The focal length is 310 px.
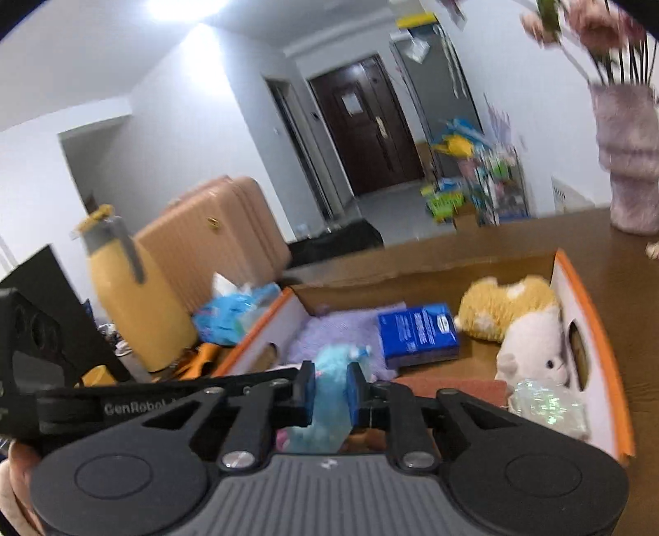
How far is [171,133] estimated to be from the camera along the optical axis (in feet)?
8.368

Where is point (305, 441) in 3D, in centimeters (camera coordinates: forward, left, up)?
(12.8, 1.2, -6.5)

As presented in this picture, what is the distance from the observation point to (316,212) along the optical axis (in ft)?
11.440

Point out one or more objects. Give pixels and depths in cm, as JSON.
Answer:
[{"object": "yellow thermos", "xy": [131, 288], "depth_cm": 44.3}, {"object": "yellow plush", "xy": [502, 305], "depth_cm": 24.6}, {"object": "blue plush toy", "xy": [329, 396], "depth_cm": 13.1}, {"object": "box", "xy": [592, 313], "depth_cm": 16.3}, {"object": "white plush", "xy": [536, 346], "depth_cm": 19.6}, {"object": "pink suitcase", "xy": [213, 239], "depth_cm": 52.0}]

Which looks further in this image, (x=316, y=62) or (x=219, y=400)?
(x=316, y=62)

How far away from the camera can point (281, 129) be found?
2993 millimetres

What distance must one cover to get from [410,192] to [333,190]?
1.060 m

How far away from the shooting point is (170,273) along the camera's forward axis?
581mm

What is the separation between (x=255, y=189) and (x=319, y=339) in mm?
367

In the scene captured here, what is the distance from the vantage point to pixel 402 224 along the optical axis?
116.62 inches

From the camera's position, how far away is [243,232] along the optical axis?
1.709 feet

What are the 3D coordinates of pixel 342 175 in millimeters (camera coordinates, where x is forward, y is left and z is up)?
(4504, -178, 1899)

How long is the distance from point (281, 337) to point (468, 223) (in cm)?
186.4

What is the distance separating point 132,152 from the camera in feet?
9.096

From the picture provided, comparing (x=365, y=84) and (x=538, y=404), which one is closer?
(x=538, y=404)

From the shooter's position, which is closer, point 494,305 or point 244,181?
point 494,305

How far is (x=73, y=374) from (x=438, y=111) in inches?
118.66

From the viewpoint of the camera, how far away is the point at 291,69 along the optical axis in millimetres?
3517
